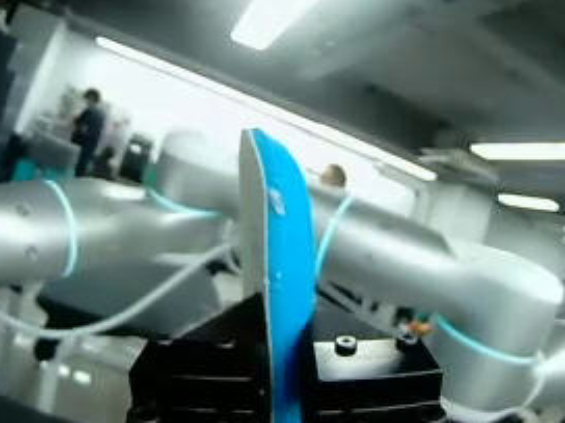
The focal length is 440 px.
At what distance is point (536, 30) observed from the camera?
2621mm

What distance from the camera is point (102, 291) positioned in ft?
5.134

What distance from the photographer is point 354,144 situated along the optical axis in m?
5.100

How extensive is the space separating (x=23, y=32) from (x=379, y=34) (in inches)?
166.66

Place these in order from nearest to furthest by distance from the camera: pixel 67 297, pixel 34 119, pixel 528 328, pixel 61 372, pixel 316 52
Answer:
1. pixel 528 328
2. pixel 67 297
3. pixel 61 372
4. pixel 316 52
5. pixel 34 119

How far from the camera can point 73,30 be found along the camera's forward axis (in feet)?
15.007

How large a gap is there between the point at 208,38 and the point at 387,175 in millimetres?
2645

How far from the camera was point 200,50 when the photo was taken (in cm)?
456.6

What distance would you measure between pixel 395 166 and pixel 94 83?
3.754 metres

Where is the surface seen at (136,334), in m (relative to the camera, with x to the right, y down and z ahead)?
(-0.465, 0.410, 1.329)

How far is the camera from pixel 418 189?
525.2cm

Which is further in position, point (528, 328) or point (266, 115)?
point (266, 115)

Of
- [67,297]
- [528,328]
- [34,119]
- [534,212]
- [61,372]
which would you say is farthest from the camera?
[534,212]

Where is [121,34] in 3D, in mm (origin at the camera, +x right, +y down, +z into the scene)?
(-1818, -1934, 4389)

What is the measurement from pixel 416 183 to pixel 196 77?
9.639 ft

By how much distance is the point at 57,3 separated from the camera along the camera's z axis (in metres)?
4.232

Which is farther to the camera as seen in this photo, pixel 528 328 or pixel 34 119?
pixel 34 119

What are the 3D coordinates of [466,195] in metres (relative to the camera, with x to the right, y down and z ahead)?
(2.311, -0.141, 5.215)

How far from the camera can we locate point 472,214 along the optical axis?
5.220 metres

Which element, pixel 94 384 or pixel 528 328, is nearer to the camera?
pixel 528 328

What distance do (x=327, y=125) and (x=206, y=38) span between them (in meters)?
1.695

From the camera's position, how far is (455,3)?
7.507 feet

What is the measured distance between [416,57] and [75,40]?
392.1 cm
